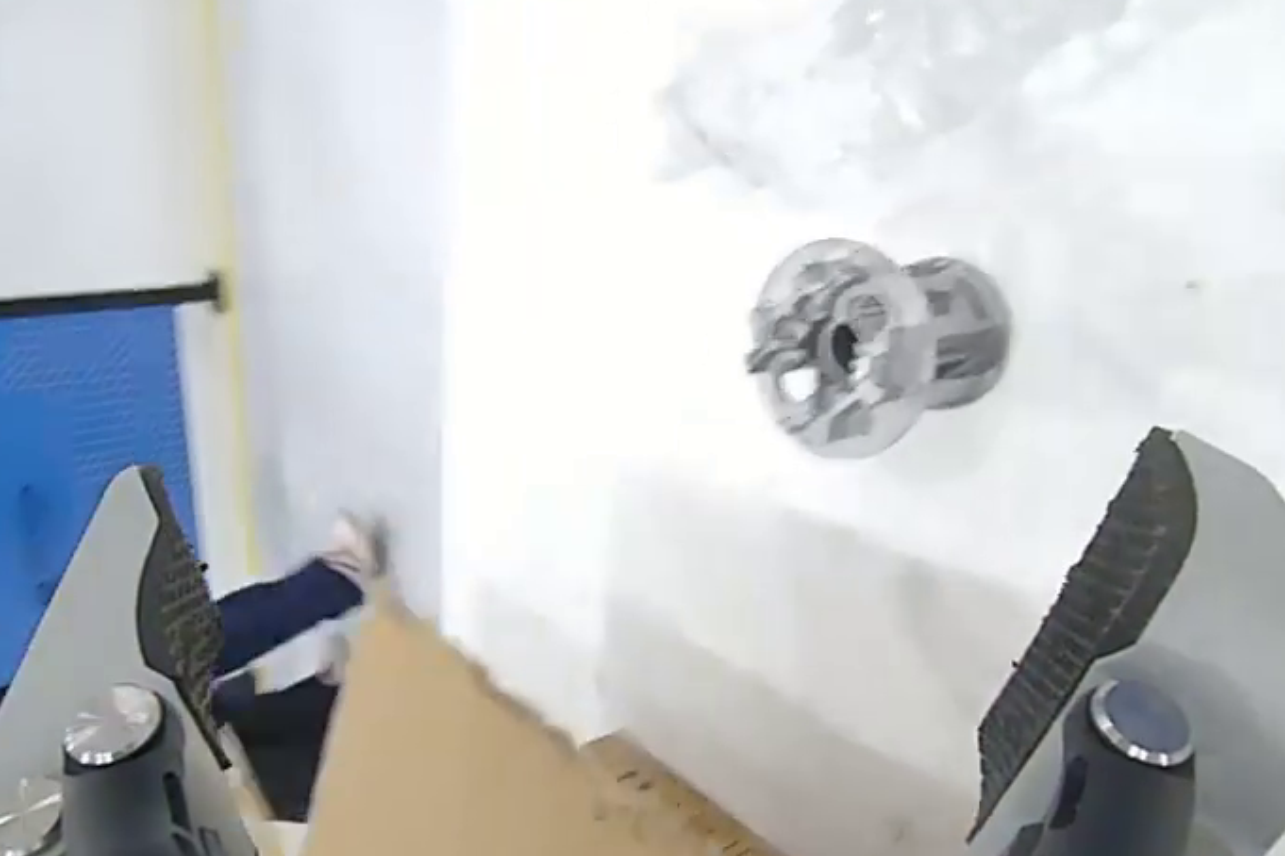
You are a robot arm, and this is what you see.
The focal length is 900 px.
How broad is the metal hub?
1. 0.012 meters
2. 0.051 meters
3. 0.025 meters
2

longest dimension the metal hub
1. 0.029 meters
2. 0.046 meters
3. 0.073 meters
3

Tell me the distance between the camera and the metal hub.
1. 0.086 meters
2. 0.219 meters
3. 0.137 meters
2

